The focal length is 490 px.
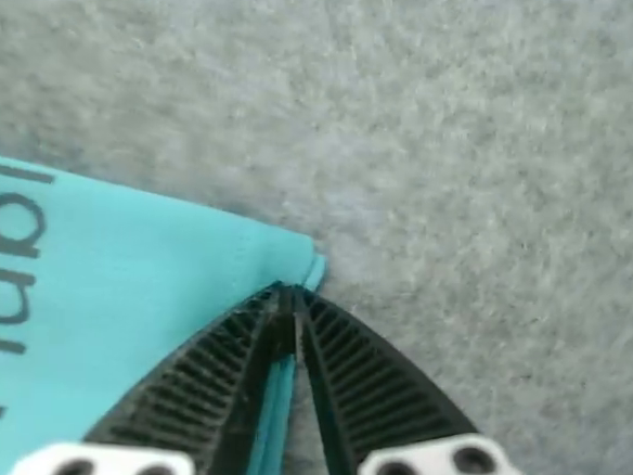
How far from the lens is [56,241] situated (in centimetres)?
11.6

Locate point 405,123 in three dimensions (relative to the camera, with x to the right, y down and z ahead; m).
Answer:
(0.023, -0.029, 0.125)

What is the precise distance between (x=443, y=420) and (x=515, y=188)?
68 millimetres

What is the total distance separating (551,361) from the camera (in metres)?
0.13

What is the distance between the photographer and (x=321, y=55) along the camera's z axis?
0.399 feet

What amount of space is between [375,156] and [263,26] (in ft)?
0.14

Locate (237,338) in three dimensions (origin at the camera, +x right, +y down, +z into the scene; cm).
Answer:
(-1.7, 2.2, 10.9)

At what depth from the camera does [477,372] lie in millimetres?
131

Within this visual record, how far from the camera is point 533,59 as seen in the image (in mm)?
127

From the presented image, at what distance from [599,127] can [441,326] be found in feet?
0.22

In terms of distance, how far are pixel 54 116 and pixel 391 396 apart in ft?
0.32

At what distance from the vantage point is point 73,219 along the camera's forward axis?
0.379 ft

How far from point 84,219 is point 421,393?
0.08 metres

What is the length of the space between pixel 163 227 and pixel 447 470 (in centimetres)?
8.0

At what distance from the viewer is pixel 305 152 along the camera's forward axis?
0.12 m

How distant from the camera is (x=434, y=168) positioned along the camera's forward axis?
0.13 m

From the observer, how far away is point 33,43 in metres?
0.12

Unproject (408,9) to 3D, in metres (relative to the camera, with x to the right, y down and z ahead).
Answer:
(0.023, -0.057, 0.123)
